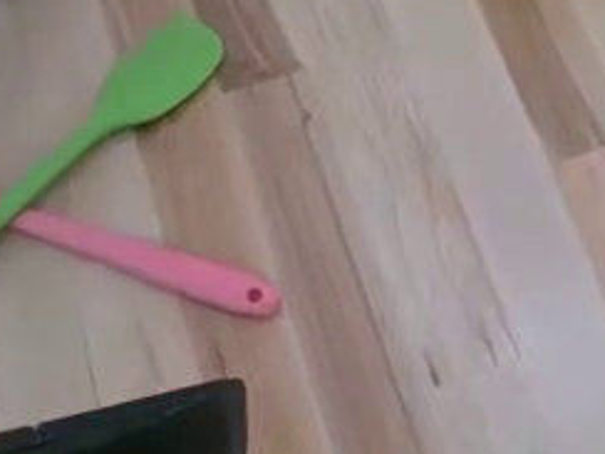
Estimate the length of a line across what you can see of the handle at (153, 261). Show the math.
Physical size ≈ 12.3 cm
Opposite edges: (22, 214), (278, 307)
Apparent size = √((278 - 22)² + (307 - 214)²) = 272 px
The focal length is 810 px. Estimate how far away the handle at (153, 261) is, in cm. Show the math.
Distance from the camera = focal length · physical size / apparent size = 810 · 12.3 / 272 = 36.6 cm
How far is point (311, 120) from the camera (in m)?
0.37
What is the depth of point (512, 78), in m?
0.38
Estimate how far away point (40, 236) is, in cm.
35.4
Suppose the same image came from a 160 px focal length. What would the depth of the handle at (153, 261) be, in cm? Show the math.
Distance from the camera = focal length · physical size / apparent size = 160 · 12.3 / 272 = 7.2 cm
